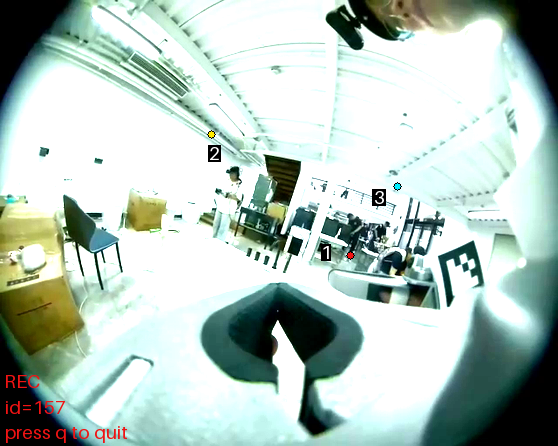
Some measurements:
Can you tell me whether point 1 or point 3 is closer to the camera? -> Point 3
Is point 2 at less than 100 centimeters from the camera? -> No
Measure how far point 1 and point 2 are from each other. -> 534 centimeters
